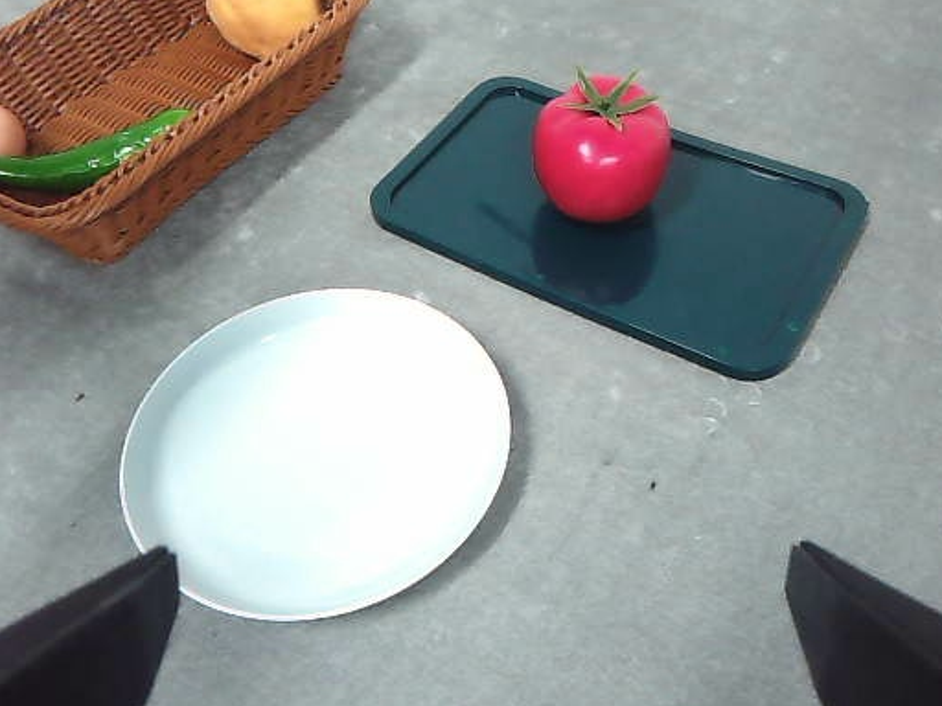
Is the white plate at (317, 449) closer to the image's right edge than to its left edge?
No
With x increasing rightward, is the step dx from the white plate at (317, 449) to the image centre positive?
Yes
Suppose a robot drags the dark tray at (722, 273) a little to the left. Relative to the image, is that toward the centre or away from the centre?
Toward the centre
